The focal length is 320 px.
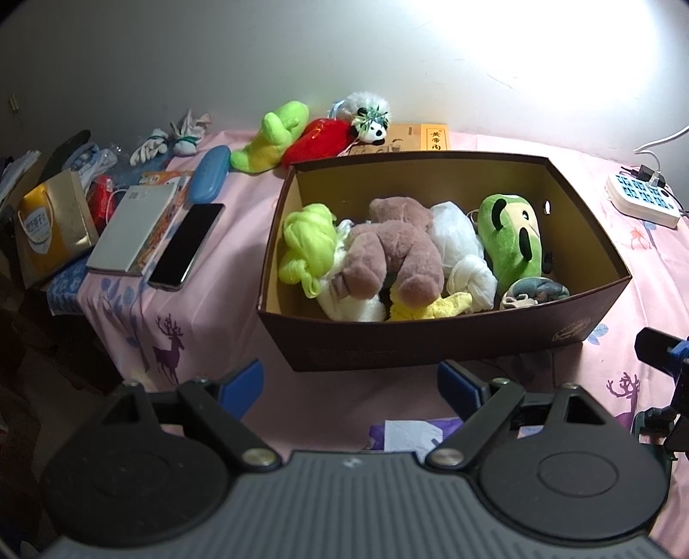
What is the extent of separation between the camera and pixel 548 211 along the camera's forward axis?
35.2 cm

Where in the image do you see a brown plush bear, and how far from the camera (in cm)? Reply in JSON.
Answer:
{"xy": [396, 250], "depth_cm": 29.5}

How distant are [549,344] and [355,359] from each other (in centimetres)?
19.5

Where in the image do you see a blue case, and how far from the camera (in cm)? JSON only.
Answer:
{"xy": [209, 172], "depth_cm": 51.2}

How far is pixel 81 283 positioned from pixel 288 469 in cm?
66.5

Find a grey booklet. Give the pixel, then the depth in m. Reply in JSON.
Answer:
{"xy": [129, 228], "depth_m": 0.494}

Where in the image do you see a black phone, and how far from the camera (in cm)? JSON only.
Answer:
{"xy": [187, 245], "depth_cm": 44.5}

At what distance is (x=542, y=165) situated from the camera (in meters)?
0.33

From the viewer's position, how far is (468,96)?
0.52m

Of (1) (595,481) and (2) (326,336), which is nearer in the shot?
(1) (595,481)

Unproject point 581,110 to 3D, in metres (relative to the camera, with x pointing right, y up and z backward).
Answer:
(0.464, 0.360, -0.461)

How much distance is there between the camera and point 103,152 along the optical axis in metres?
0.57

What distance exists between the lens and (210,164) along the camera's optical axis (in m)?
0.52

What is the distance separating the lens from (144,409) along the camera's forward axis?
7.1 cm

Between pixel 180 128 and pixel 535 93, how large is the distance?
31.96 inches

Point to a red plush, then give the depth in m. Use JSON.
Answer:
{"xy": [321, 140], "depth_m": 0.512}

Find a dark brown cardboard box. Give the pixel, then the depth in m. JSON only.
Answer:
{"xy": [435, 340], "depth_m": 0.237}

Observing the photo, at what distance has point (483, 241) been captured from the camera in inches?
13.64

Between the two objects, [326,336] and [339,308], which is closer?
[326,336]

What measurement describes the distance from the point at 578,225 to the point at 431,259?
0.605ft

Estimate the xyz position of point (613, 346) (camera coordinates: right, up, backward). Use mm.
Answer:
(298, -70, -277)

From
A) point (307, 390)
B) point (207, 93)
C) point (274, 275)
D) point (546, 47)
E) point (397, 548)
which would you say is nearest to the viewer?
point (397, 548)

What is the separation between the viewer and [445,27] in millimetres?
422
